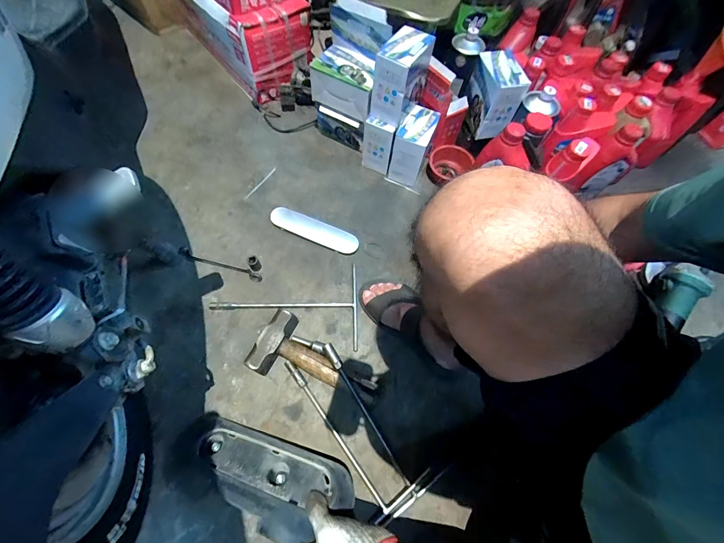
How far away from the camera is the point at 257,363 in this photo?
0.578 m

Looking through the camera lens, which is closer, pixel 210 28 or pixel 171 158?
pixel 171 158

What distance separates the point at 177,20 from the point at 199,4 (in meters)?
0.301

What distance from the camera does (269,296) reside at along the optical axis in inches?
26.66

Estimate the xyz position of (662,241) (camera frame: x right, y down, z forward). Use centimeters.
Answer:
(31.6, -3.1, 32.8)

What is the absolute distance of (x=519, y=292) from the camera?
0.193 meters

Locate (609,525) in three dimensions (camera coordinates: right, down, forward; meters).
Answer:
(0.208, 0.213, 0.262)

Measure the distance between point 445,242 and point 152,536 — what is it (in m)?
0.671

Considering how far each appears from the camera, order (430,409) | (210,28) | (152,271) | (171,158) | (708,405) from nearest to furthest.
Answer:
1. (708,405)
2. (430,409)
3. (152,271)
4. (171,158)
5. (210,28)

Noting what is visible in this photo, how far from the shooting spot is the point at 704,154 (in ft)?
3.609

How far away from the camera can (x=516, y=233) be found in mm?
181

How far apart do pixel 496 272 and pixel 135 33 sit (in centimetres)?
151.6

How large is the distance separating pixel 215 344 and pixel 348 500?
1.244ft

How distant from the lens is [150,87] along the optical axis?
96.6 centimetres

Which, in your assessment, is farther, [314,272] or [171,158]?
[171,158]

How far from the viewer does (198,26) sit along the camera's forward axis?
102.3 centimetres

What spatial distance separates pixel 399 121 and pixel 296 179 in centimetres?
29.6

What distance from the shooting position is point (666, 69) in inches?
30.66

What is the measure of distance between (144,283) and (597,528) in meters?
0.800

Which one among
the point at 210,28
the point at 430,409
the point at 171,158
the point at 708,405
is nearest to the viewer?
the point at 708,405

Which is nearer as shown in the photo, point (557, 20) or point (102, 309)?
point (102, 309)

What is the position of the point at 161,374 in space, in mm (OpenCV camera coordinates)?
(-389, 200, 605)

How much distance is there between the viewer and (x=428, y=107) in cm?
78.4
